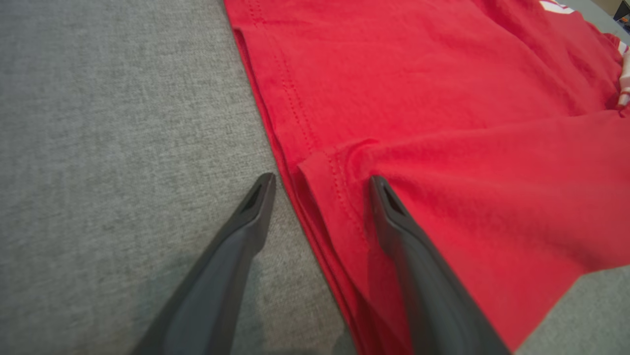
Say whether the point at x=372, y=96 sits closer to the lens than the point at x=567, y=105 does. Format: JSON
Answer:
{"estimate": true}
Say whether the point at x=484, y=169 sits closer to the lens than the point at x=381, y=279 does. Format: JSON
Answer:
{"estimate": false}
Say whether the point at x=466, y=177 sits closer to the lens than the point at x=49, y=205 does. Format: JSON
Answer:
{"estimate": false}
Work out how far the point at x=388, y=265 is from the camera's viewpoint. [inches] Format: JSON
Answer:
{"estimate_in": 3.7}
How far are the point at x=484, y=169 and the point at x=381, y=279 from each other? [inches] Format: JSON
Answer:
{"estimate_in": 3.2}
